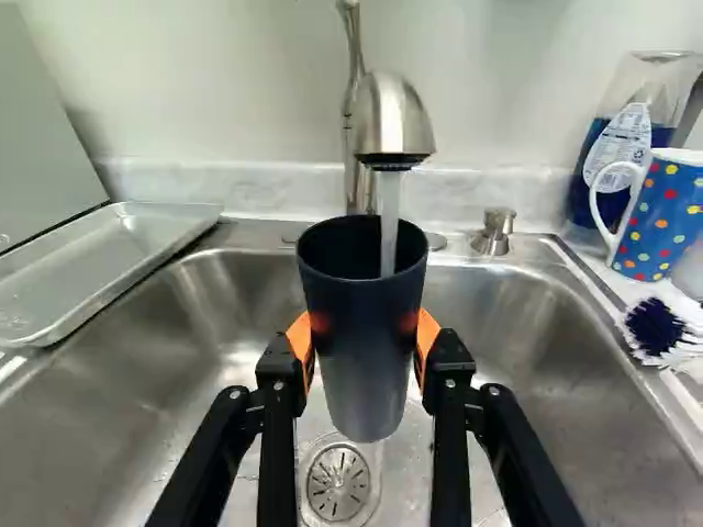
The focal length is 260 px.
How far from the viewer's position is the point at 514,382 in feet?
1.245

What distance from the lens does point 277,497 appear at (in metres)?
0.082

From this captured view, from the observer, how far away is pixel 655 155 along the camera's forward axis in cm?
27.1

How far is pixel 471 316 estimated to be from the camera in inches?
15.37

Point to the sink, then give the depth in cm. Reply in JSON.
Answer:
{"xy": [221, 318], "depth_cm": 43.4}

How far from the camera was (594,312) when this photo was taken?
27.7 cm

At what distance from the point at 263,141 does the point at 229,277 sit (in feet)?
0.780

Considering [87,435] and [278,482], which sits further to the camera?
[87,435]

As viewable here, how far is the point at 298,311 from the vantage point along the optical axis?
432 millimetres

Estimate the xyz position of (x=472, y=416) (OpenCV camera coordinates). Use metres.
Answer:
(0.049, 0.062, 0.116)

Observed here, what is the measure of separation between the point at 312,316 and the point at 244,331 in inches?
14.32

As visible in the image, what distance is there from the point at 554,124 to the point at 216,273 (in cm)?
55.3

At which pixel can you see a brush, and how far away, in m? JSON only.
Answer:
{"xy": [658, 331], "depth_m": 0.212}

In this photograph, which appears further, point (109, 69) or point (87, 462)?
point (109, 69)

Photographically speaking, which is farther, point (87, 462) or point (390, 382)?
point (87, 462)

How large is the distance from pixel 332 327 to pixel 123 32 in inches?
22.77

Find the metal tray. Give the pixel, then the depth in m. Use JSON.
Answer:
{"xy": [100, 276], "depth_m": 0.335}

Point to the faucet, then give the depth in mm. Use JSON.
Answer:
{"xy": [394, 122], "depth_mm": 142}

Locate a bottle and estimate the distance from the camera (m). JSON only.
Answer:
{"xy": [626, 136], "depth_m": 0.310}

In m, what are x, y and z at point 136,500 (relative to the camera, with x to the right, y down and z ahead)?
(-0.271, 0.266, 0.303)

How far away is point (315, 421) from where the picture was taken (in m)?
0.399

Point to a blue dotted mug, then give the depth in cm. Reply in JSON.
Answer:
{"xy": [659, 220], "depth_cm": 28.0}

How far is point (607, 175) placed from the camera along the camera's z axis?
1.074ft
